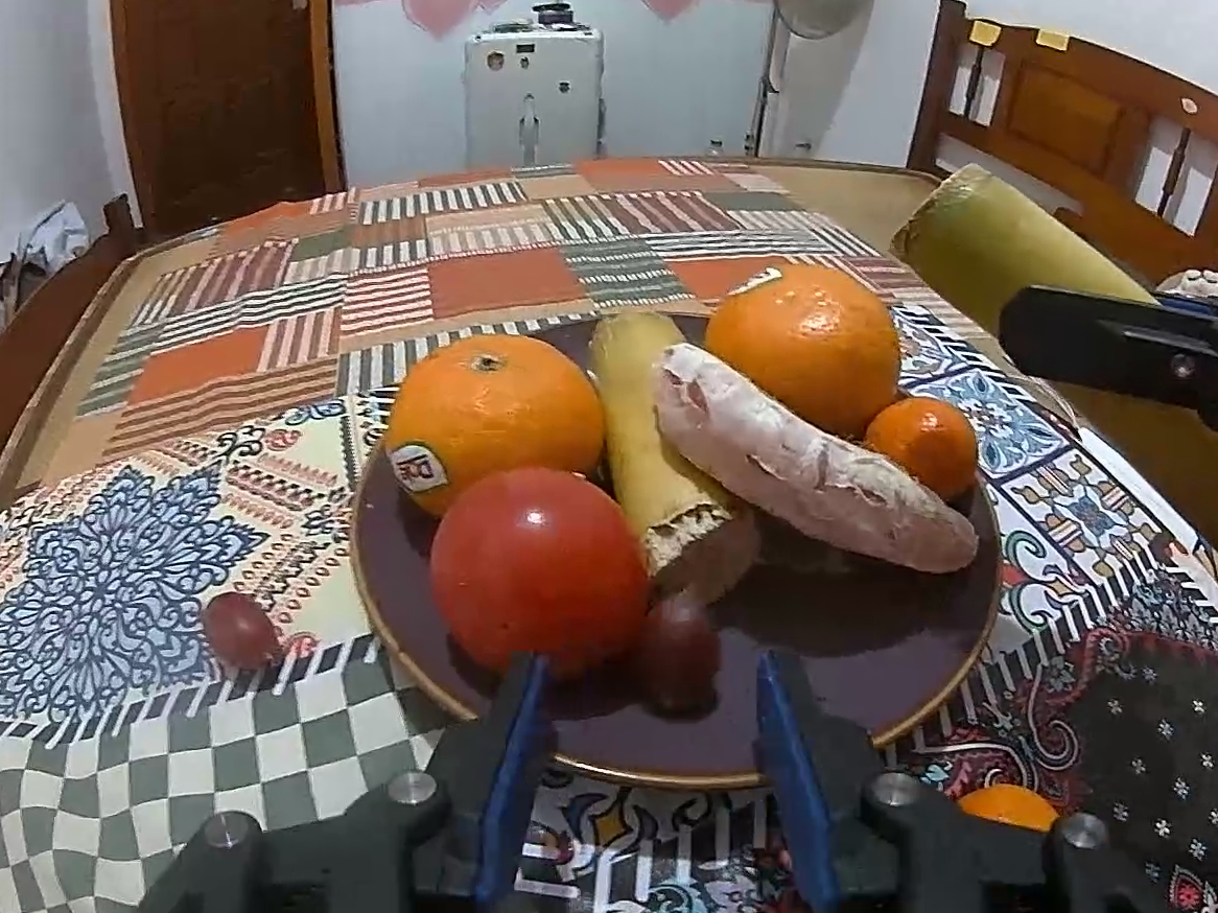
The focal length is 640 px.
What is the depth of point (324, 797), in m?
0.132
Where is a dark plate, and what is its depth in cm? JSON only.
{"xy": [885, 639], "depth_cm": 16.1}
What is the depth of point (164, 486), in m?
0.208
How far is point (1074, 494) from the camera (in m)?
0.236
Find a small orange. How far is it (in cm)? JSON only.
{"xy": [490, 403], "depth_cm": 16.0}
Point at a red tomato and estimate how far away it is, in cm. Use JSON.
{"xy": [537, 563], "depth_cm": 12.7}
